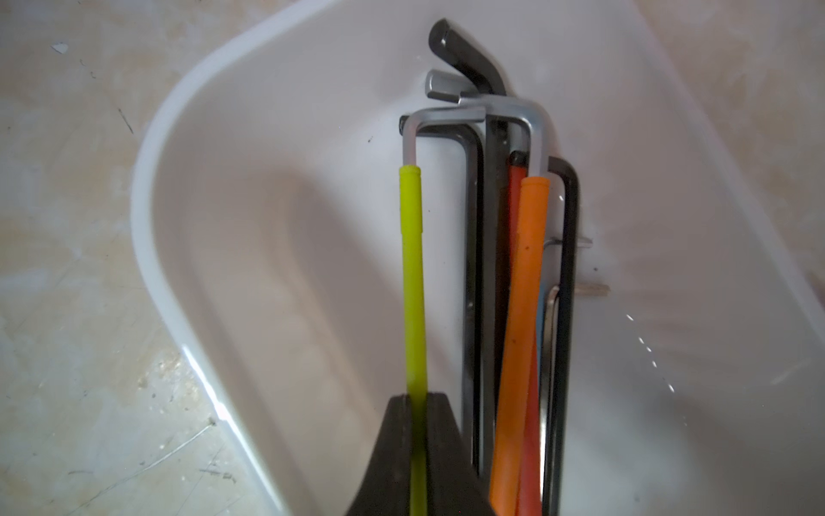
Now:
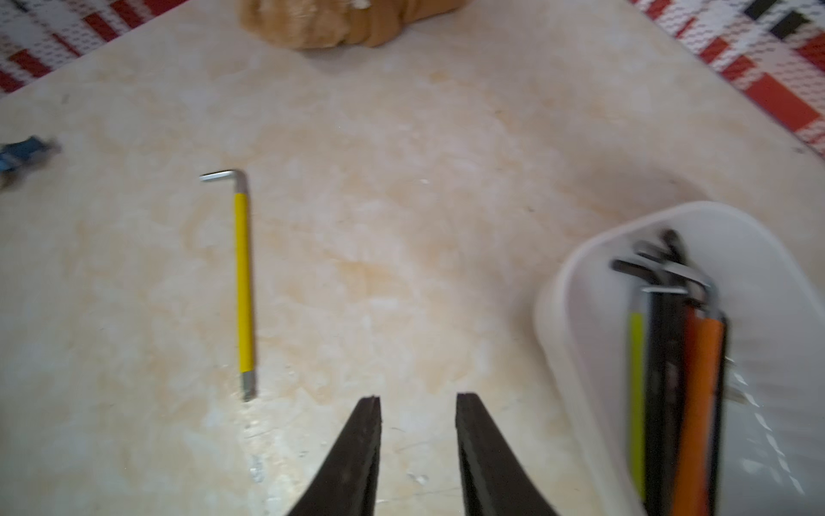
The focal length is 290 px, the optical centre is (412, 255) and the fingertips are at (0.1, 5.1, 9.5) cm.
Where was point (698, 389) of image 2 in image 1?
[521, 295]
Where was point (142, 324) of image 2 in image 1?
out of view
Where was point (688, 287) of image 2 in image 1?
[509, 133]
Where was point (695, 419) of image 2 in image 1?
[519, 337]
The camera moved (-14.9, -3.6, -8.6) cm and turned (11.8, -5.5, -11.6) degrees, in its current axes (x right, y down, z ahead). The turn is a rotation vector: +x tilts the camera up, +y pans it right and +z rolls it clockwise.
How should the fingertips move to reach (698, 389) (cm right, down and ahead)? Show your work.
Same point in image 1: (521, 295)
Lens distortion: small
Corrected for the turn = (521, 295) rotated by (-11.8, 5.5, 11.6) degrees = (544, 388)
Parallax in x = 544 − 698 = -154 px
Pixels from centre = 544 − 412 = 132 px
Depth = (focal length × move right − pixels from centre × move ahead) / parallax = (290 × (-14.9) − 132 × (-8.6)) / (-154) = (-4321 − (-1135.2)) / (-154) = -3185.8 / (-154) = 20.7 cm
Right of the camera ≈ 20.5 cm
Down from the camera ≈ 8.9 cm
Offset = (right, down, depth) − fingertips = (20.5, 8.9, 20.7) − (0.1, 5.1, 9.5) = (20.4, 3.8, 11.2) cm
If I closed now, would that point be between the fingertips? no
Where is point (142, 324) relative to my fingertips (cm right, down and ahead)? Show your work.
Same point in image 1: out of view, so can't triangulate
Depth ≈ 23.3 cm
Right of the camera ≈ -21.8 cm
Down from the camera ≈ 5.2 cm
Offset = (right, down, depth) − fingertips = (-21.8, 5.2, 23.3) − (0.1, 5.1, 9.5) = (-21.9, 0.1, 13.8) cm
If I closed now, would that point be between the fingertips? no
